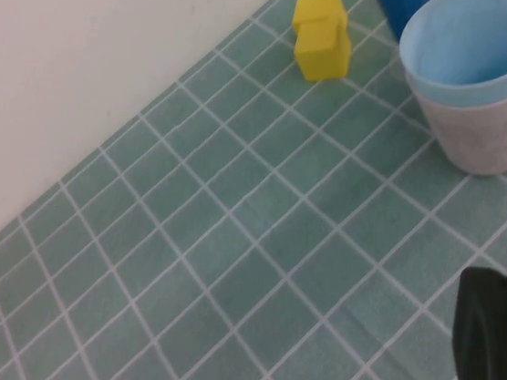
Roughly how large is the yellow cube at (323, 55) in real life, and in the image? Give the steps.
True span ≈ 4.9 cm
Endpoints: (319, 20), (326, 78)
Span in the image = sqrt((326 - 319)^2 + (78 - 20)^2) = 58 px
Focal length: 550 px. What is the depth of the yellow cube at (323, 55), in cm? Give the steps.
Distance from the camera = focal length * true span / span in the image = 550 * 4.9 / 58 = 46.5 cm
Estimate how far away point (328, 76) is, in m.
0.478
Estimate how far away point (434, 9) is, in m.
0.330
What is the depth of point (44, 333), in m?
0.441
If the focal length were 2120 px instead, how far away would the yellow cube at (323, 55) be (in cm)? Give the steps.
Distance from the camera = focal length * true span / span in the image = 2120 * 4.9 / 58 = 179.1 cm
